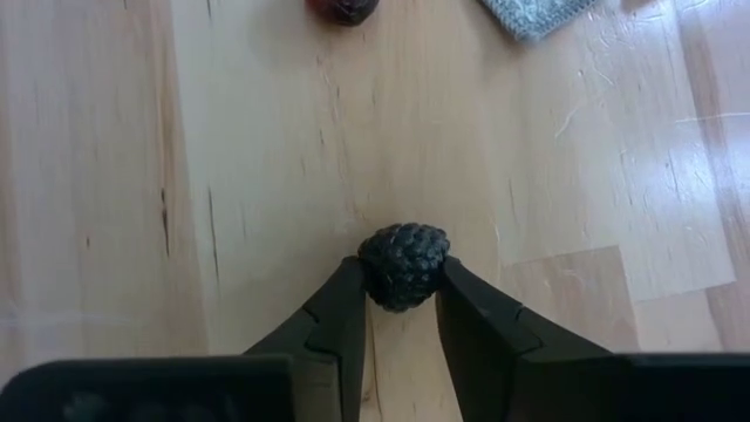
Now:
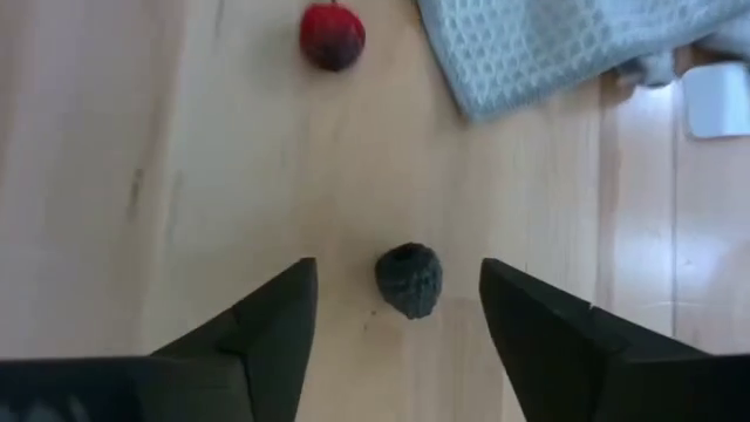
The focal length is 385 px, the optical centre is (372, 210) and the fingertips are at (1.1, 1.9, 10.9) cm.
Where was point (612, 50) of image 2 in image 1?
out of view
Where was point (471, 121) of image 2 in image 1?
[525, 43]
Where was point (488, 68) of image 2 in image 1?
out of view
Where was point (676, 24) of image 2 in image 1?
out of view
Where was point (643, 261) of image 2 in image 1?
out of view
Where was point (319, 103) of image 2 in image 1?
[342, 69]
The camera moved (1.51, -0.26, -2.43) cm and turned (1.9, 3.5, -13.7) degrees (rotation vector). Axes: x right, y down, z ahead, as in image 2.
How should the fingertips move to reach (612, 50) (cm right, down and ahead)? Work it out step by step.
Same point in image 1: out of view, so can't triangulate
Depth by eye: about 17.1 cm
Right of the camera: about 10.8 cm
Down from the camera: about -7.2 cm
Offset = (right, down, depth) - fingertips = (10.8, -7.2, 17.1) - (1.1, 1.9, 10.9) = (9.7, -9.1, 6.2) cm
Would the fingertips close on that exact spot? no
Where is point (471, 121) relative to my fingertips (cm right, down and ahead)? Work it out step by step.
Same point in image 1: (525, 43)
Lens distortion: small
Without the rotation = (525, 43) rotated by (-1.9, -3.5, 13.7) degrees = (529, 98)
Shift in x = 529 - 471 = 58 px
Pixels from centre = 529 - 372 = 157 px
Depth = (focal length * move right - pixels from centre * move ahead) / shift = (385 * 1.51 - 157 * (-2.43)) / 58 = (581.35 - (-381.51)) / 58 = 962.86 / 58 = 16.6 cm
Right of the camera = (x - centre x) * depth / focal length = (471 - 372) * 16.6 / 385 = 4.3 cm
Down from the camera = (y - centre y) * depth / focal length = (121 - 210) * 16.6 / 385 = -3.8 cm
Offset = (right, down, depth) - fingertips = (4.3, -3.8, 16.6) - (1.1, 1.9, 10.9) = (3.2, -5.7, 5.7) cm
Would the fingertips close on that exact spot? no
